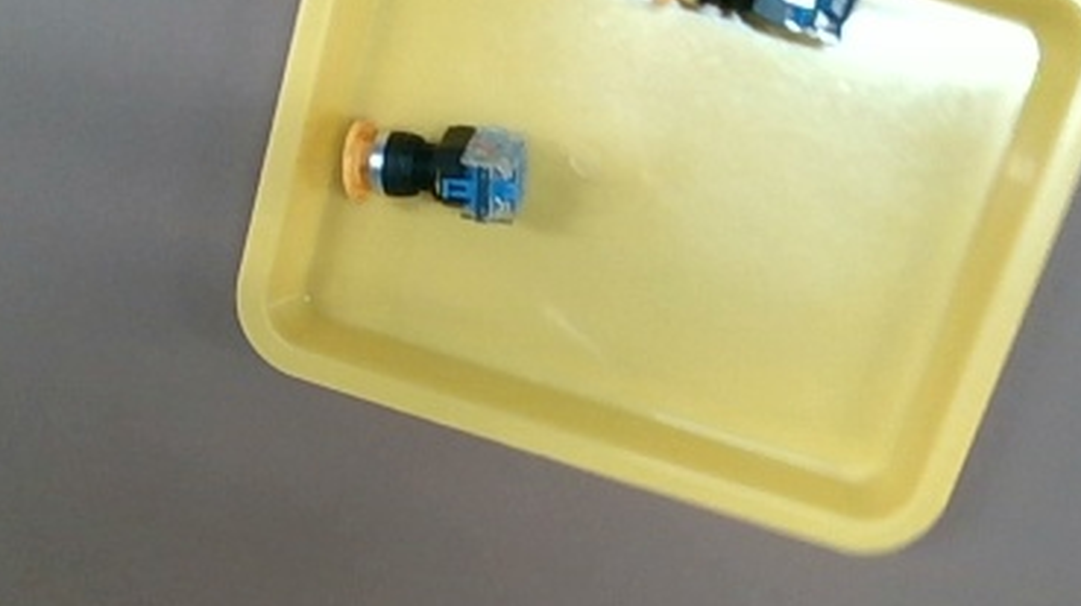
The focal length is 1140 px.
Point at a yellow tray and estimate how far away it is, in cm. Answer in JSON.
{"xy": [751, 300], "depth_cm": 51.4}
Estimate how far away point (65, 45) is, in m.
0.533
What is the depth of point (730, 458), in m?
0.522
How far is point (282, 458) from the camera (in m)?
0.561
